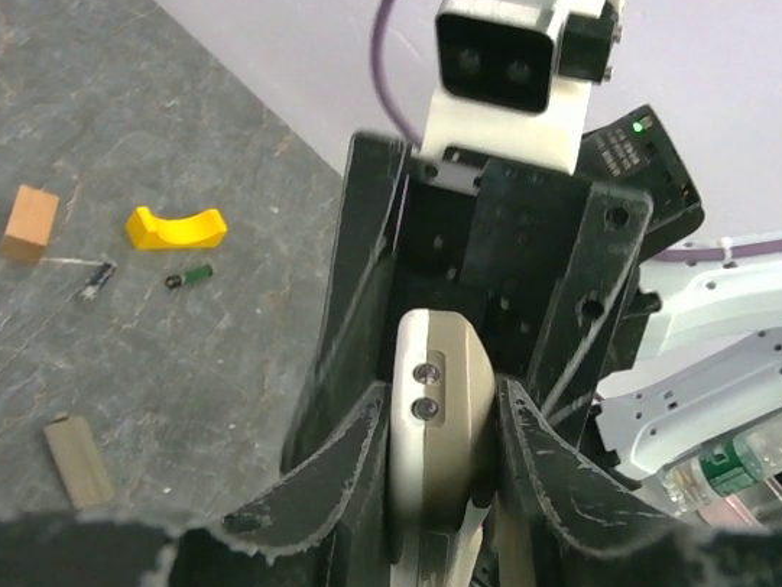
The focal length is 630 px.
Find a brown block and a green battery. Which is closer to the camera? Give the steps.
Brown block: pixel (28, 229), depth ~ 42.3 cm
Green battery: pixel (198, 272), depth ~ 52.5 cm
Comparison: 42.3 < 52.5
Closer: brown block
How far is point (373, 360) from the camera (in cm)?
23.0
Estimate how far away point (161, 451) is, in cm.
42.4
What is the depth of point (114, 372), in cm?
43.4
